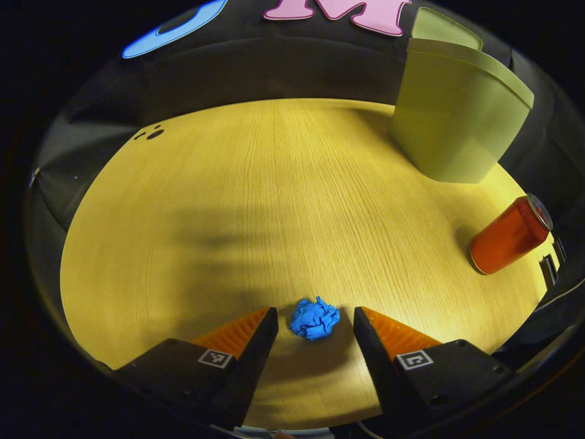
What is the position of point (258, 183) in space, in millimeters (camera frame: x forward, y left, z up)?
(243, 44, 51)

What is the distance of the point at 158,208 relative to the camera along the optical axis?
0.22 meters

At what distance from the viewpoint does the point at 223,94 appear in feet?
1.39

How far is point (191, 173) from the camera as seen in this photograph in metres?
0.26

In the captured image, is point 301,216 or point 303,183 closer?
point 301,216

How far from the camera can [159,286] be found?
0.507ft

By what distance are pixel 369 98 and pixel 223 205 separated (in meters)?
0.61

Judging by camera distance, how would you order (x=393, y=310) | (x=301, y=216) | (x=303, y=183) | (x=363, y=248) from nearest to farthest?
(x=393, y=310)
(x=363, y=248)
(x=301, y=216)
(x=303, y=183)

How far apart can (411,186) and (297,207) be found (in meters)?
0.17

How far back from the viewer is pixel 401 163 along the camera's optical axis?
280 millimetres

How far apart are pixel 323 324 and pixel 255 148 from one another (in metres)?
0.29

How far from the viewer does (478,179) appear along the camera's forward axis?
24.5cm

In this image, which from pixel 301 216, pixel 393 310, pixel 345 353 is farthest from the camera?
pixel 301 216

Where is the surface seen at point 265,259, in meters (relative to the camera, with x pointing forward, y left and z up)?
(0.177, 0.026, -0.042)

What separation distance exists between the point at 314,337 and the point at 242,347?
0.07 m

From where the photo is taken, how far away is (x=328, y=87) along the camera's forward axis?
45.1 cm

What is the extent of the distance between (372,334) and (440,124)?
0.30m

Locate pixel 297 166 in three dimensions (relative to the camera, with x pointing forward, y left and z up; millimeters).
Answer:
(266, -6, 85)

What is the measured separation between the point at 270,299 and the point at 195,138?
372 millimetres

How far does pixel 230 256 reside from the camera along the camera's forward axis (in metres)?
0.18

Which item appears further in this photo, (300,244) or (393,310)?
(300,244)

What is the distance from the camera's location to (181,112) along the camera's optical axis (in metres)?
0.45

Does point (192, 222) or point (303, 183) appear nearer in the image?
point (192, 222)
